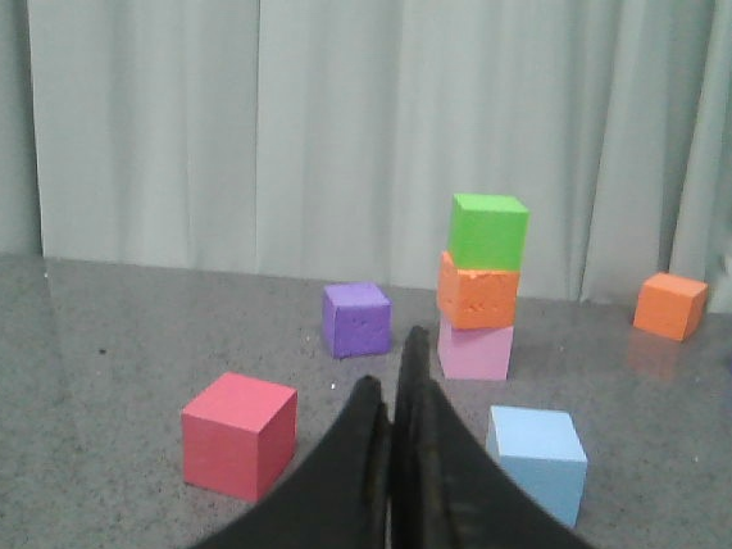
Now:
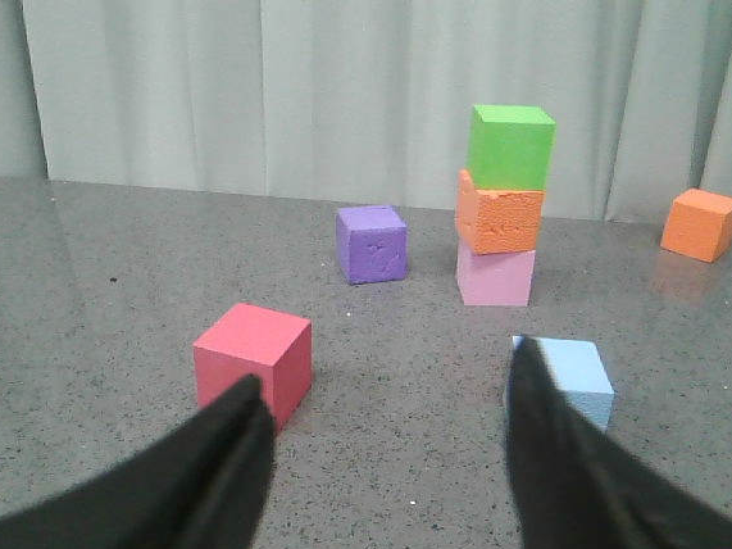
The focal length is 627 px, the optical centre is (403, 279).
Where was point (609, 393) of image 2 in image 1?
[583, 461]
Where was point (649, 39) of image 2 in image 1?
[613, 136]
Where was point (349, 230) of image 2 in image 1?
[335, 306]
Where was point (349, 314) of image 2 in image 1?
[333, 387]
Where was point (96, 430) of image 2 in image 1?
[80, 496]
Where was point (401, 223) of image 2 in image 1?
[385, 301]
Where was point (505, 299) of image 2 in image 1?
[485, 373]
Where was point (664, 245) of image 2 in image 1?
[637, 325]
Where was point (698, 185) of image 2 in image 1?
[666, 269]
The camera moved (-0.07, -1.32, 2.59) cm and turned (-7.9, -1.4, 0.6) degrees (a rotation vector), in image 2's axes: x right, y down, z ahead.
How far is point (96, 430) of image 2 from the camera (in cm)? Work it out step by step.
Same point in image 1: (80, 496)
Lens distortion: small
Corrected for the turn = (80, 496) rotated by (7.9, 1.4, -0.6) degrees = (112, 404)
Disparity in y = 404 - 430 = -26 px
Pixels from centre = 404 - 279 = 125 px
Depth = (focal length · move down - pixels from centre · move ahead) / disparity = (627 · (-1.32) - 125 · 2.59) / (-26) = (-827.64 - 323.75) / (-26) = -1151.39 / (-26) = 44.3 cm
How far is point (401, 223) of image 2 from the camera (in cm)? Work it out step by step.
Same point in image 1: (385, 301)
Lens distortion: small
Corrected for the turn = (385, 301) rotated by (7.9, 1.4, -0.6) degrees = (400, 214)
Disparity in y = 214 - 223 = -9 px, too small to triangulate
Estimated depth ≈ 62.4 cm
